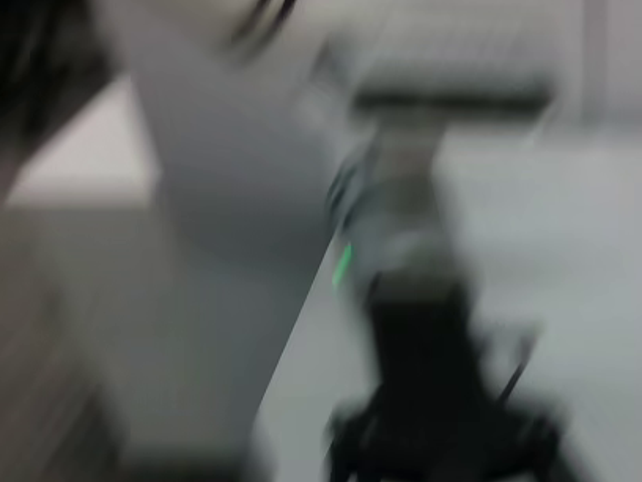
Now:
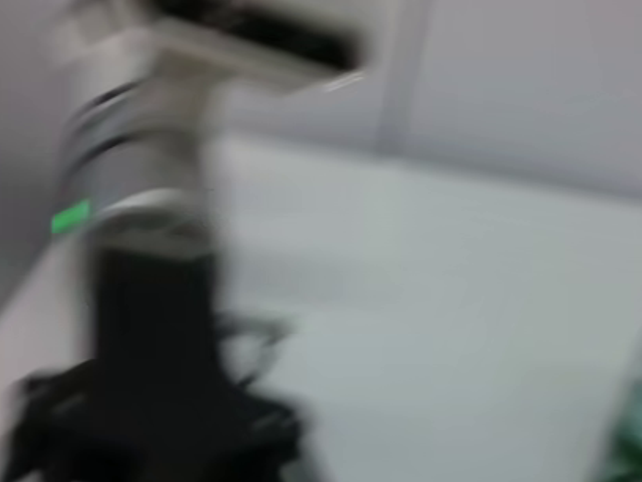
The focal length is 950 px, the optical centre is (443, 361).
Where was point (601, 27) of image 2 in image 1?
out of view
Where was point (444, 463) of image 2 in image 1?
out of view
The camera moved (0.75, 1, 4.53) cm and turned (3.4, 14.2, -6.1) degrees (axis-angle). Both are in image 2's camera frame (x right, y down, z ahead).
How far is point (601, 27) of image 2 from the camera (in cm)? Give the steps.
Same point in image 1: out of view, so can't triangulate
Depth ≈ 74.2 cm
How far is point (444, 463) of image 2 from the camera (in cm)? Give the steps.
Same point in image 1: out of view, so can't triangulate
Depth ≈ 48.1 cm
